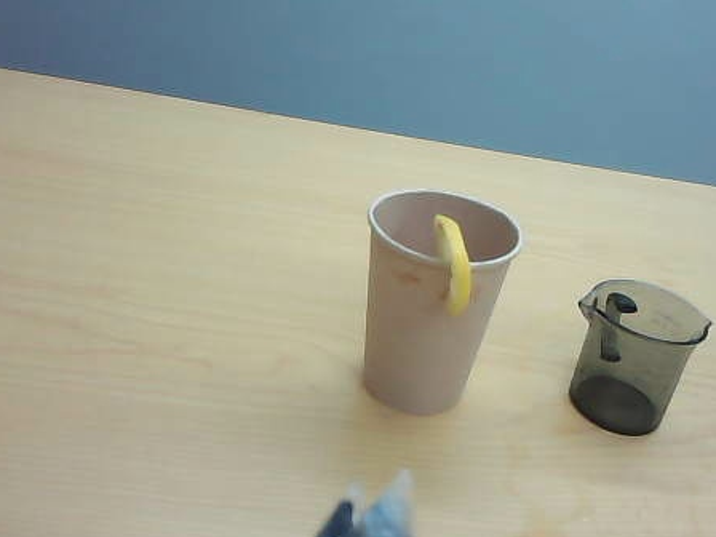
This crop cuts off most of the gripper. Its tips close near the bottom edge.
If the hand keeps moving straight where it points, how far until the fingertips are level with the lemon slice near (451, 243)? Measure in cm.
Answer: Approximately 19.0 cm.
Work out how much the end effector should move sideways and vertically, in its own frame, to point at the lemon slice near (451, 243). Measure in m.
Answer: Aligning the claw with the lemon slice near (451, 243) in the tool frame takes 0.016 m to the right and 0.063 m down.
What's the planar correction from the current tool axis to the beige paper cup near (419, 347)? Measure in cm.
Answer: The gripper should go 0.2 cm to the right and 12.6 cm down.
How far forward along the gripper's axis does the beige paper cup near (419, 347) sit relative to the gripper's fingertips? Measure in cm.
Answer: Around 20.5 cm to go.
